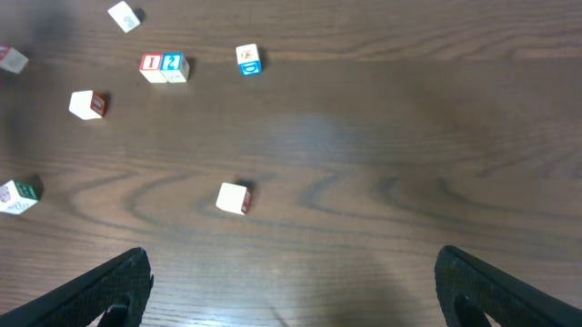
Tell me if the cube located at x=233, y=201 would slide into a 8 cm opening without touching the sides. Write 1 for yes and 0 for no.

1

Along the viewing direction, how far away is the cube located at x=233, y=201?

The camera is 352 mm from the cube located at x=233, y=201.

